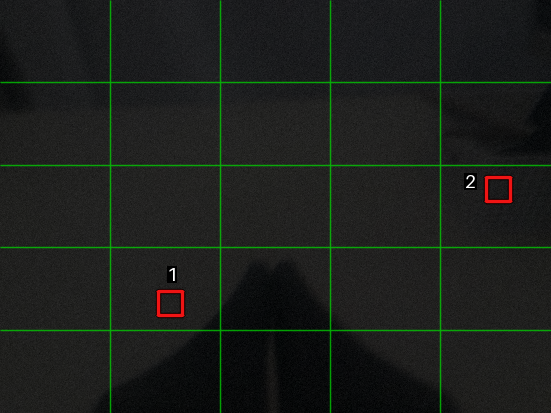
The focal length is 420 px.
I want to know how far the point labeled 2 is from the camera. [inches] 14.6
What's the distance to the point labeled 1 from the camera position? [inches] 13.4
